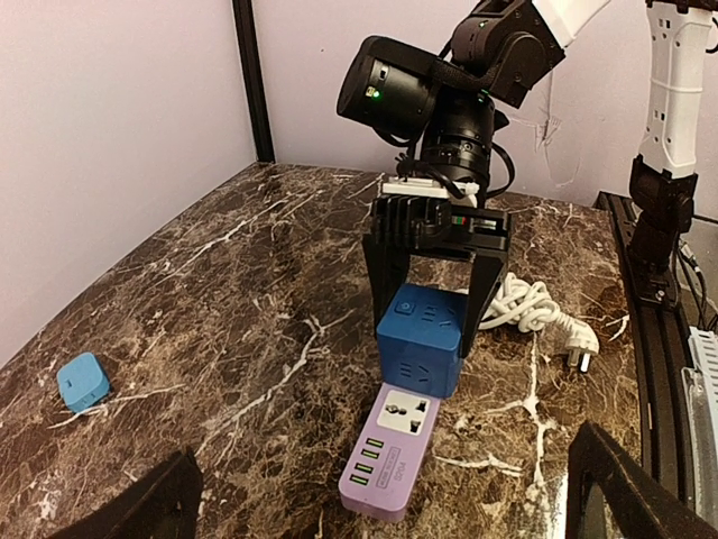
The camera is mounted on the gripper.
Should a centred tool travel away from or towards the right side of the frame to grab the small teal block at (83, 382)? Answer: Away from.
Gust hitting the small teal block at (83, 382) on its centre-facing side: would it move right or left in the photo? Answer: Left.
